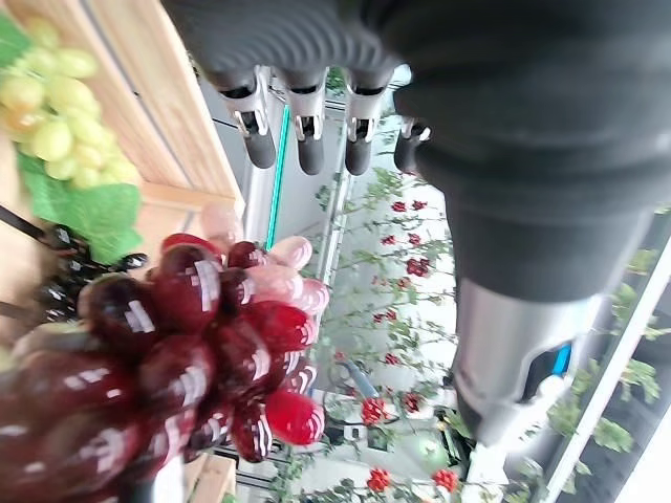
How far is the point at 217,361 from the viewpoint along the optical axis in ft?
0.404

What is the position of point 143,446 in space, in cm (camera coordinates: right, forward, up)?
(-6.1, 10.0, -5.4)

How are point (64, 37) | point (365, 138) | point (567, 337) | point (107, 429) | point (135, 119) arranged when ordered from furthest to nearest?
point (135, 119) → point (64, 37) → point (365, 138) → point (107, 429) → point (567, 337)

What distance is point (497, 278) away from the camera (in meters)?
0.066

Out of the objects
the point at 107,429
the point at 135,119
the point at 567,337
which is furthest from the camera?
the point at 135,119

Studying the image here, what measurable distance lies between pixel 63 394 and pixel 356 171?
0.488 feet

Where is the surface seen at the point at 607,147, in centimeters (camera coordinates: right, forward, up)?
(3.9, 4.8, 1.8)

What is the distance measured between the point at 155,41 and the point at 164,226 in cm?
21.1

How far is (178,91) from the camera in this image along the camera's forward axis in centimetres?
28.9

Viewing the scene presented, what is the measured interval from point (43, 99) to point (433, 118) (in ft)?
0.940

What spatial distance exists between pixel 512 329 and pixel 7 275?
35.6 centimetres

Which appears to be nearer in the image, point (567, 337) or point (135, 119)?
point (567, 337)

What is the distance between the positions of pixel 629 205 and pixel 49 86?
317 mm

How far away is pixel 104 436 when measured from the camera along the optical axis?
0.093 meters

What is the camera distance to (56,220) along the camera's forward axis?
28.0 centimetres

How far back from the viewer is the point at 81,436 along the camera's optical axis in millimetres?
90

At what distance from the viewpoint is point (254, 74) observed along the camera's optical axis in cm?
10.2

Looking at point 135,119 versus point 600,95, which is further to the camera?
point 135,119

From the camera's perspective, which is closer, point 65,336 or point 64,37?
point 65,336

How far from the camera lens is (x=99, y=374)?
0.100 meters

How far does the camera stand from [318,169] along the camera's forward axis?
0.174 m

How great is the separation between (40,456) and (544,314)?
129 mm

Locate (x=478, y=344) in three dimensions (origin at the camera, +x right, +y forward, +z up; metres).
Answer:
(0.032, 0.076, -0.017)
